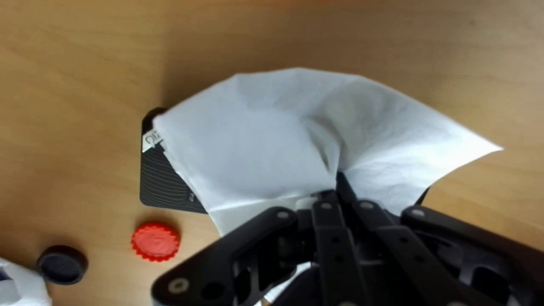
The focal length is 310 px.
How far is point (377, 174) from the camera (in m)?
0.162
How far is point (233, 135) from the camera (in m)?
0.158
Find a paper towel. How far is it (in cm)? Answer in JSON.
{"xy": [255, 140], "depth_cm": 15.7}
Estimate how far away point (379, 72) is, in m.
0.173
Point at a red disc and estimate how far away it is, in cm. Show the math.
Pixel: (156, 241)
Edge pixels: (131, 236), (179, 246)
Size in the image = √((179 - 131)² + (246 - 236)²) = 49 px
Real size ≈ 3.2 cm
Depth = focal length × real size / size in the image = 310 × 3.2 / 49 = 20.2 cm
